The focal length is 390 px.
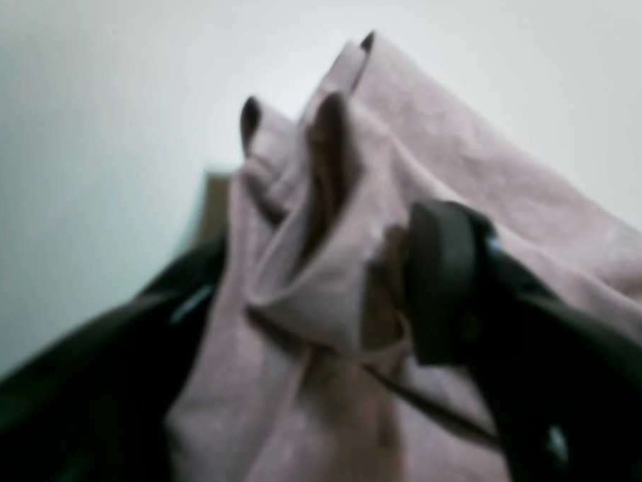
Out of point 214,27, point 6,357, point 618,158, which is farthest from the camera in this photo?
point 618,158

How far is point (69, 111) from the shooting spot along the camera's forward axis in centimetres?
11.2

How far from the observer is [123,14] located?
0.403 feet

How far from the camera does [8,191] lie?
103 mm

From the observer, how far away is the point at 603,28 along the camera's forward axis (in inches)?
7.75

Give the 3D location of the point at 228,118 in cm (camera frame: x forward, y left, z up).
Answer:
(12.5, 2.9, 3.8)

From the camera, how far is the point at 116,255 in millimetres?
107

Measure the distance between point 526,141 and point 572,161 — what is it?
0.087 ft

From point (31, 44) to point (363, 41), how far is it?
0.104 metres

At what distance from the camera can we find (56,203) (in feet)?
0.347

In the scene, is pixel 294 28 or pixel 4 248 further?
pixel 294 28

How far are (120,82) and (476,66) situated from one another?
5.34 inches

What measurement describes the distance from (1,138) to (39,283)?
39 mm

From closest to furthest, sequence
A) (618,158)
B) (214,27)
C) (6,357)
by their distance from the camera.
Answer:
(6,357) < (214,27) < (618,158)

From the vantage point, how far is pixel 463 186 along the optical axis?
13.9 cm

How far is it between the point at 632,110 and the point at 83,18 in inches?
9.46

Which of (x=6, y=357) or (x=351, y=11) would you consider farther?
(x=351, y=11)

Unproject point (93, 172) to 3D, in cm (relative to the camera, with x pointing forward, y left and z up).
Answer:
(11.0, 6.1, 1.9)

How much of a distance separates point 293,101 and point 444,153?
0.056 meters

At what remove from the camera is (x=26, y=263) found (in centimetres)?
10.1

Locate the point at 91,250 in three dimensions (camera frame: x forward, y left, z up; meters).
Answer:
(0.106, 0.060, -0.003)

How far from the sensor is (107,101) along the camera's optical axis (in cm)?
11.5

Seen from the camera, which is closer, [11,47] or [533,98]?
[11,47]
